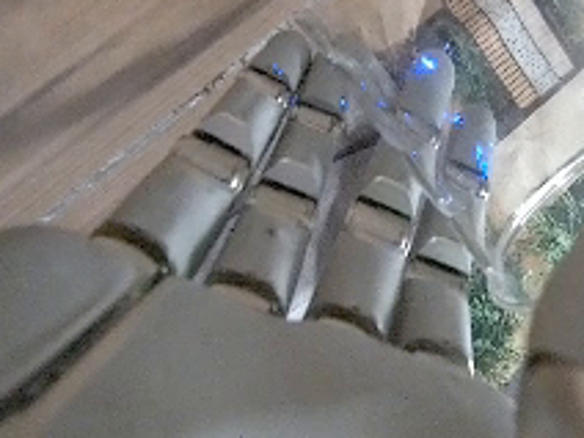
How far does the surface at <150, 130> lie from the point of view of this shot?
24.4 centimetres
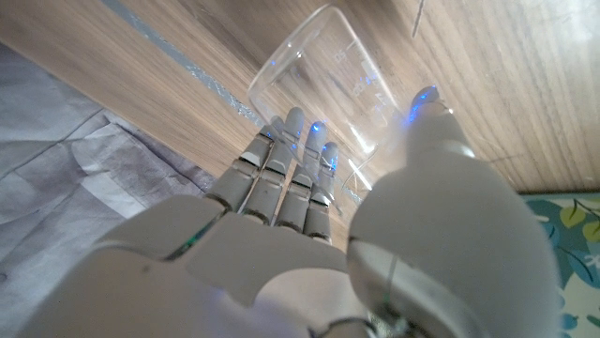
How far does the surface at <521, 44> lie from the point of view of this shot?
13.3 centimetres
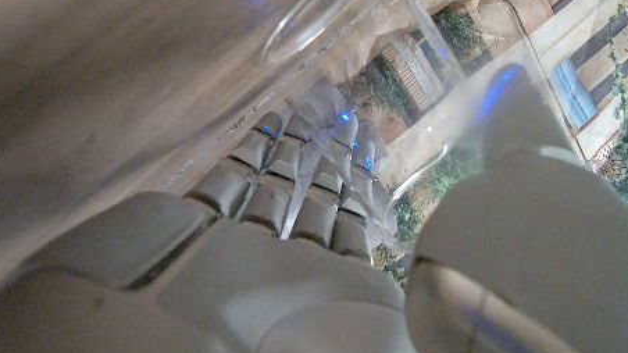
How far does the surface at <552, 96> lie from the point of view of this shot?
55.7 centimetres
